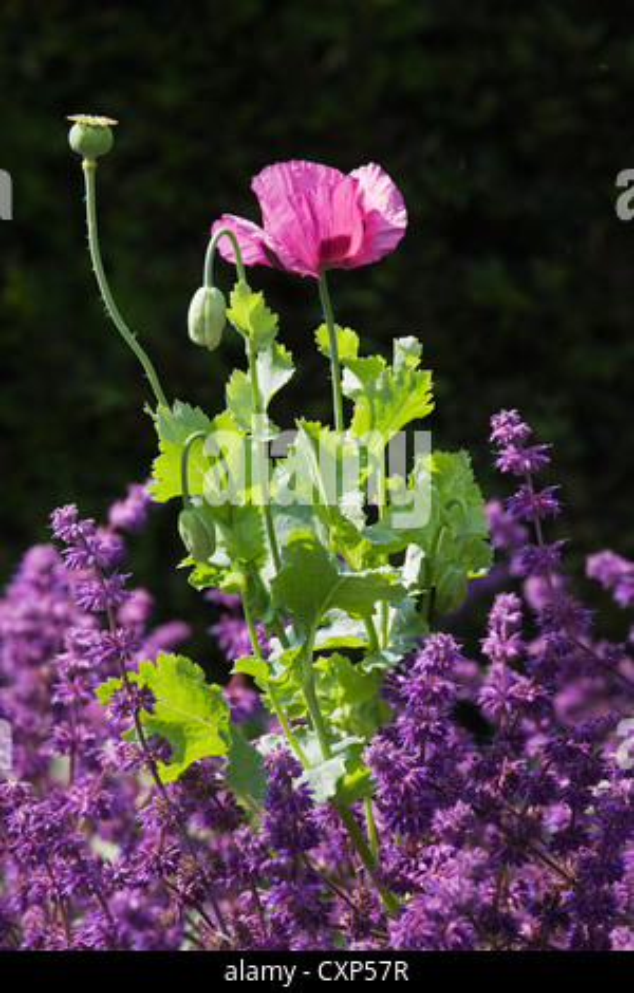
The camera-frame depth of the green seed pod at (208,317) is 108.2 centimetres.
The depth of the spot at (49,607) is 135.3 centimetres.
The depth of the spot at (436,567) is 110.0 centimetres.
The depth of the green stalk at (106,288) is 110.9 centimetres.
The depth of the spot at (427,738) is 103.5 centimetres.
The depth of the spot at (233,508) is 108.2 centimetres.
